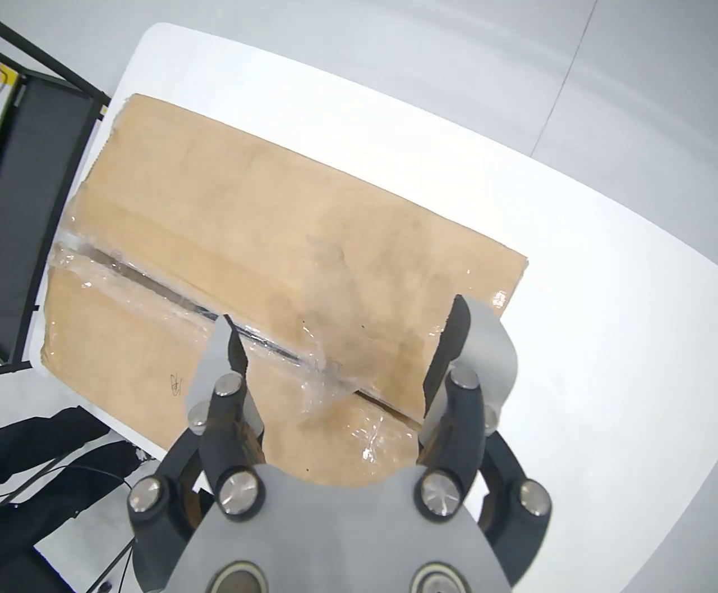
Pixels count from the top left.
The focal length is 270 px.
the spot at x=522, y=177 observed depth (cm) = 31
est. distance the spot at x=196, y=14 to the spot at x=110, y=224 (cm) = 136
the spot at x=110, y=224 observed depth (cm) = 20
